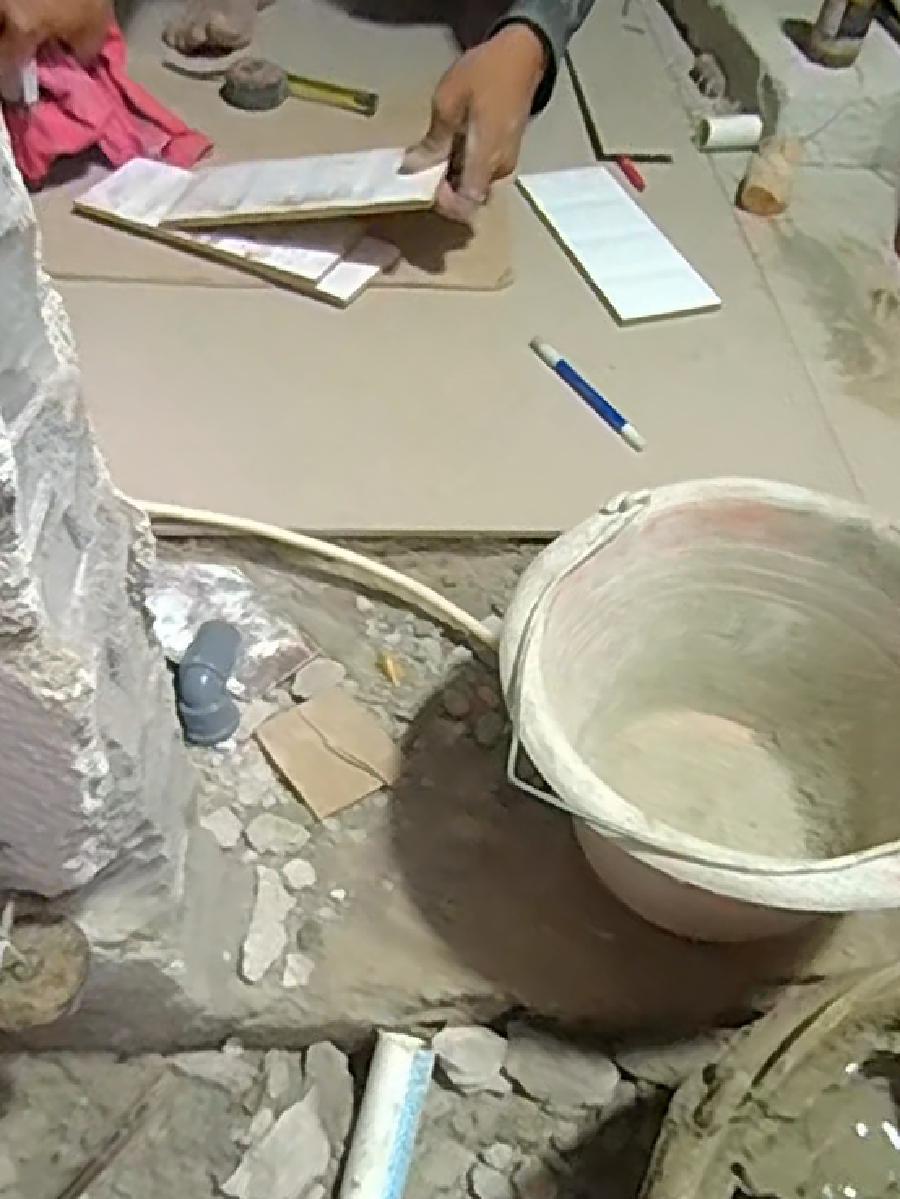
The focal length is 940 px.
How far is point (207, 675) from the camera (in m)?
0.553
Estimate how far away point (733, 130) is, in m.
1.005
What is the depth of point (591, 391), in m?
0.742
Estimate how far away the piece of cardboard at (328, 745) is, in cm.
57.6
